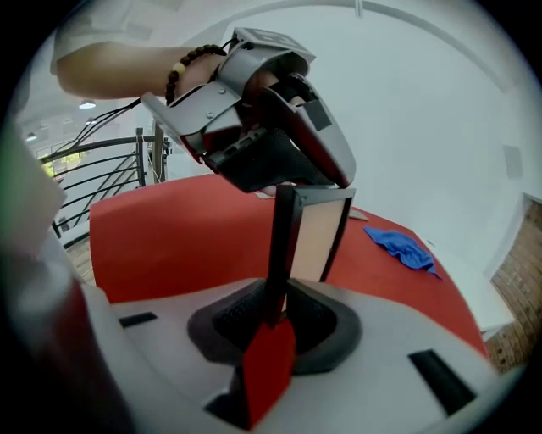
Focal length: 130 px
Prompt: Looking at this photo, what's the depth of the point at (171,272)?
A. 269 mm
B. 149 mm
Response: B.

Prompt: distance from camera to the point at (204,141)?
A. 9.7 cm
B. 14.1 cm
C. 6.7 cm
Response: A.

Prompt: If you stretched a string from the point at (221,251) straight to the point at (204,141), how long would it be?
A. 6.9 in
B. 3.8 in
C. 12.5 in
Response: A.

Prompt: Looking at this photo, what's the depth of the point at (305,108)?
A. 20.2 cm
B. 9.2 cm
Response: B.

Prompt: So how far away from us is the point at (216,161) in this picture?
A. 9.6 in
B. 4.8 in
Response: B.

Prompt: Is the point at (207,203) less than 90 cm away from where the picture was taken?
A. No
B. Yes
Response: B.

